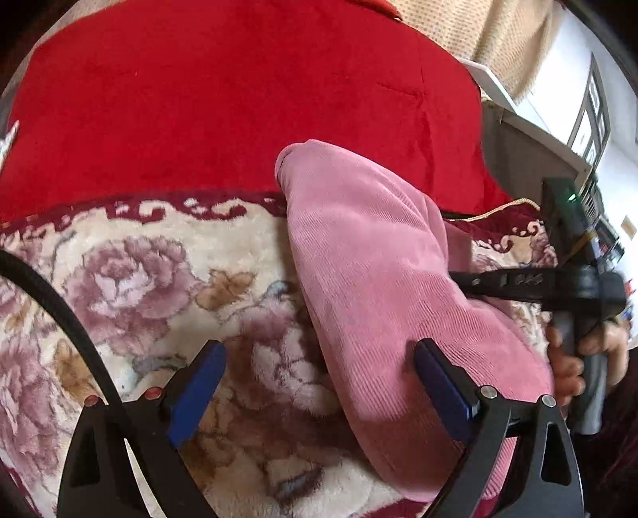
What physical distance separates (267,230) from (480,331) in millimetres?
219

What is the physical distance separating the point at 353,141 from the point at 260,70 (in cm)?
22.0

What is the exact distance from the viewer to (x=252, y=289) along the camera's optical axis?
0.201m

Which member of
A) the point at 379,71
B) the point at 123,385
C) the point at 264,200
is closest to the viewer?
the point at 123,385

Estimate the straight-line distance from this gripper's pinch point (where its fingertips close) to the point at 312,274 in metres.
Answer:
0.042

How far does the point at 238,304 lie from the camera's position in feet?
0.620

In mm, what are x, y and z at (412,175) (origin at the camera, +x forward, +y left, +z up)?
(436, -189, 196)

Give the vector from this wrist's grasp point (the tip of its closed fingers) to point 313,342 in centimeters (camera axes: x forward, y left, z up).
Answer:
(4.5, 0.3, -1.6)

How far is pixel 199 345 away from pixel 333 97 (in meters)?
0.444

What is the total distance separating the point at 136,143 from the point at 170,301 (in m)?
0.297

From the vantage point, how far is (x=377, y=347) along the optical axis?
4.57 inches

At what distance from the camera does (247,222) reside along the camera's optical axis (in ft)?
0.851

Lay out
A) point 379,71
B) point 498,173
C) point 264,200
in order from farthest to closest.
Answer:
point 498,173
point 379,71
point 264,200

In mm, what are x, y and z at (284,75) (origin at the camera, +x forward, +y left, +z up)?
(327, 59, 354)

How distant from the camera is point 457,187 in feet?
1.619

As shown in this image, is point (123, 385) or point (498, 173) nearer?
point (123, 385)

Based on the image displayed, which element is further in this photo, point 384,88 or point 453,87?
point 453,87

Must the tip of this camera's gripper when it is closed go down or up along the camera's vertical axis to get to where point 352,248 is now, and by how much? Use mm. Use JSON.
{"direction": "up", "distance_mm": 51}

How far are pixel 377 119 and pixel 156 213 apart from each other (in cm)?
41.3

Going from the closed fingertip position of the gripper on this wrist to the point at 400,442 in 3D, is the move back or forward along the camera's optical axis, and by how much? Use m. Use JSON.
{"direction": "back", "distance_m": 0.042}

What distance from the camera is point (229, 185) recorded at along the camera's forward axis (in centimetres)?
34.3

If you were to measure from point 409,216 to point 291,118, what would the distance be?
0.993 ft

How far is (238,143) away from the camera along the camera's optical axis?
0.333m

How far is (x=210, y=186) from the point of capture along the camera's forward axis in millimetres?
333

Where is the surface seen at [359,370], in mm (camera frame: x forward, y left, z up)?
(112, -20, -47)

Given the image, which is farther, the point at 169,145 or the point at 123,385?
the point at 169,145

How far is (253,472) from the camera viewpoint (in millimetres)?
105
